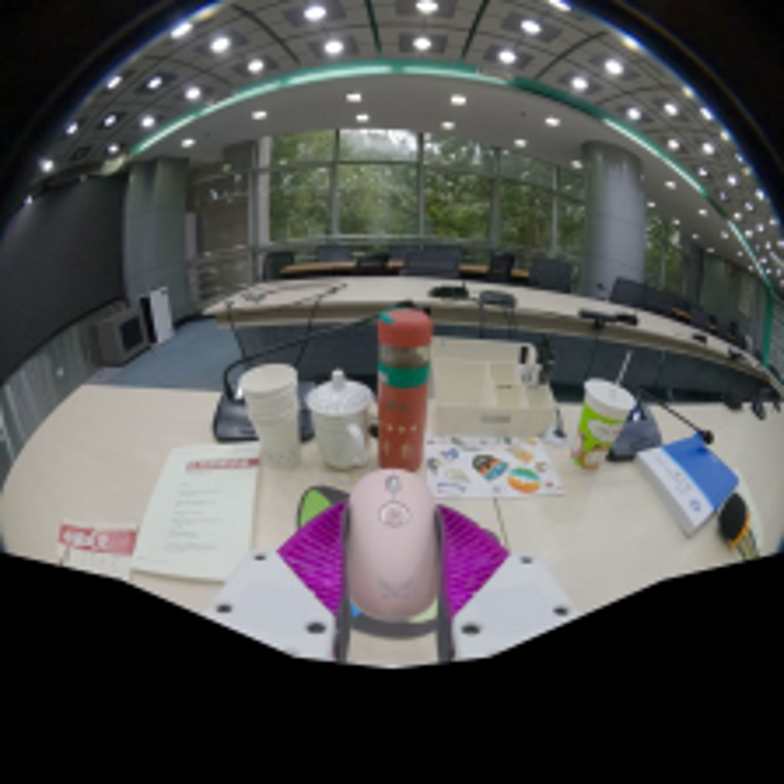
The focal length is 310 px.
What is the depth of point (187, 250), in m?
3.96
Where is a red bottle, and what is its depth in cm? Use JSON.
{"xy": [404, 337], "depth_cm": 33.8}
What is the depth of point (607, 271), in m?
3.01
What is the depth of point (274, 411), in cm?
37.4
